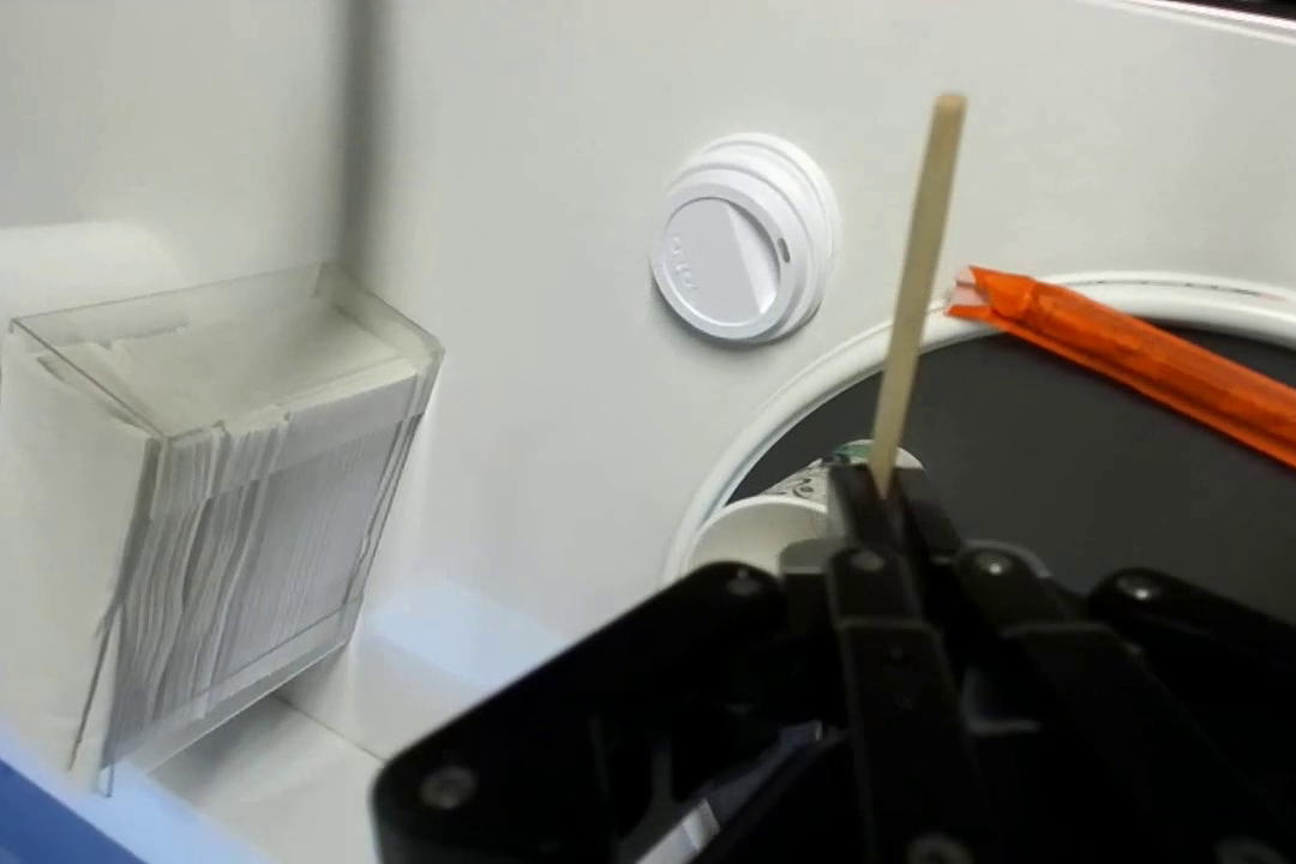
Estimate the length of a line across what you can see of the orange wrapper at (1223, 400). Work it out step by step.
Physical size ≈ 2.6 cm
Opposite edges: (1212, 427), (1240, 365)
Size in the image = sqrt((1240 - 1212)^2 + (427 - 365)^2) = 68 px
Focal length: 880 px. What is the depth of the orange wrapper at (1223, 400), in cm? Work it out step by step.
Distance from the camera = focal length * physical size / size in the image = 880 * 2.6 / 68 = 33.6 cm
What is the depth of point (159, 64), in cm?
54.0
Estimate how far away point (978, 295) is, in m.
0.357
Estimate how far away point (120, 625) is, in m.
0.430
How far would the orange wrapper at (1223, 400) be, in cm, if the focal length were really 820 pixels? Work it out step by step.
Distance from the camera = focal length * physical size / size in the image = 820 * 2.6 / 68 = 31.4 cm
